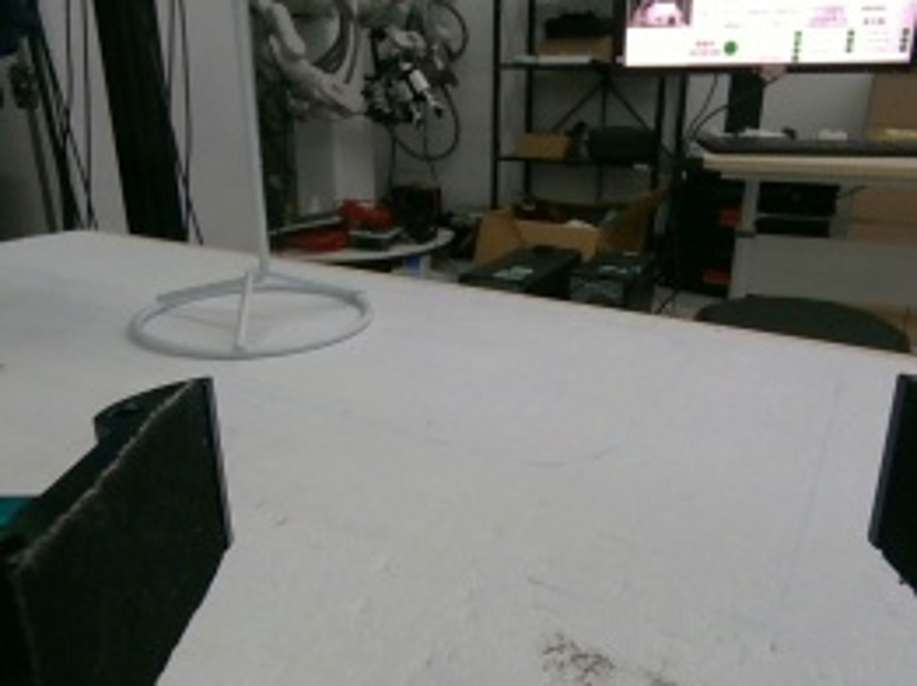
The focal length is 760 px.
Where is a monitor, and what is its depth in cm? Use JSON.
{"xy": [712, 15], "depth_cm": 159.5}
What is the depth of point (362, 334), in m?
0.431
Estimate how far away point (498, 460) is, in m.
0.291
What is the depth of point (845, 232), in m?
2.461
